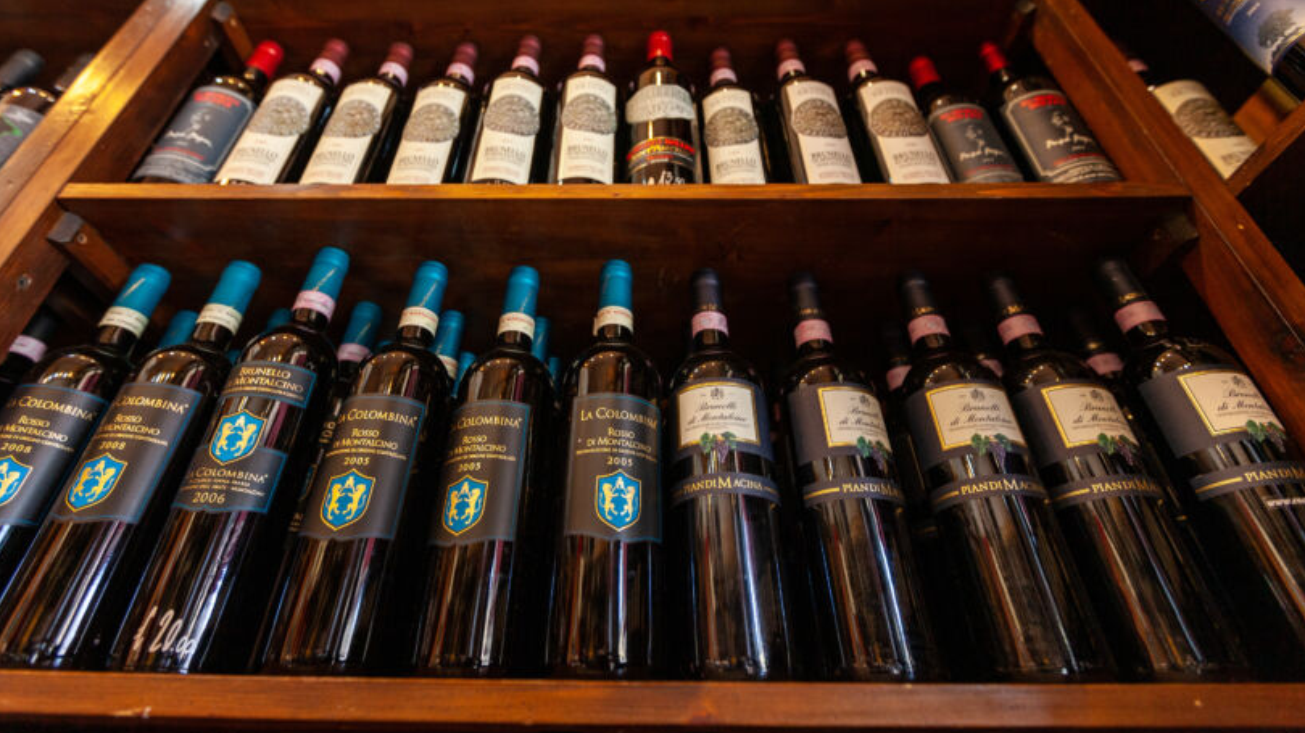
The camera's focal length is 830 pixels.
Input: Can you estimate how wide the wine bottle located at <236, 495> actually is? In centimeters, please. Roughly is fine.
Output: 7
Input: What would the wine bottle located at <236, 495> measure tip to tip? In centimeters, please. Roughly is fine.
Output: 28
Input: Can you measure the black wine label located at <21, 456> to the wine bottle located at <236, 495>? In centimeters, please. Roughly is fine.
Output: 14
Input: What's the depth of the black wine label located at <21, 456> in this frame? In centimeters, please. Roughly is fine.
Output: 51
